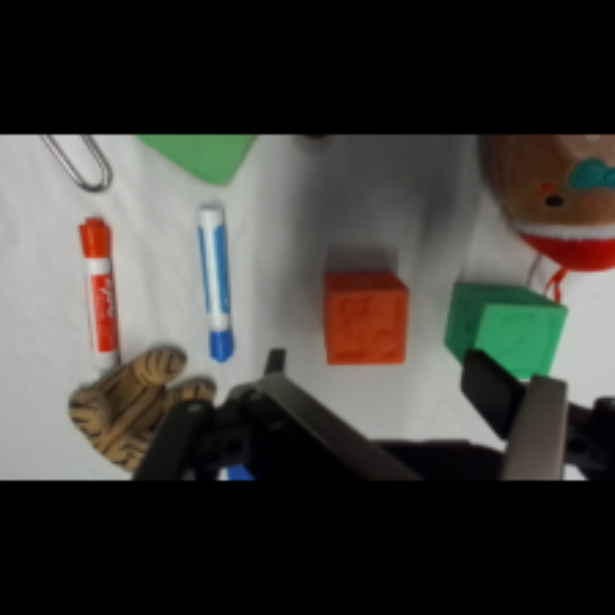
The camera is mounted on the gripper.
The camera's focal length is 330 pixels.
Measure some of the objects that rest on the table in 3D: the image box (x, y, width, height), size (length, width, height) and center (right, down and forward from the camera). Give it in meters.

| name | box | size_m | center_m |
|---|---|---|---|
| orange block | [324, 272, 85, 93] | [0.061, 0.058, 0.047] | [0.042, 0.005, 0.255] |
| light green object | [445, 286, 123, 93] | [0.061, 0.060, 0.051] | [0.146, 0.016, 0.255] |
| blue marker | [200, 203, 33, 159] | [0.124, 0.020, 0.017] | [-0.071, -0.017, 0.266] |
| red marker | [80, 220, 38, 151] | [0.124, 0.018, 0.015] | [-0.165, -0.008, 0.271] |
| brown plush toy | [69, 349, 145, 123] | [0.076, 0.072, 0.076] | [-0.131, 0.074, 0.265] |

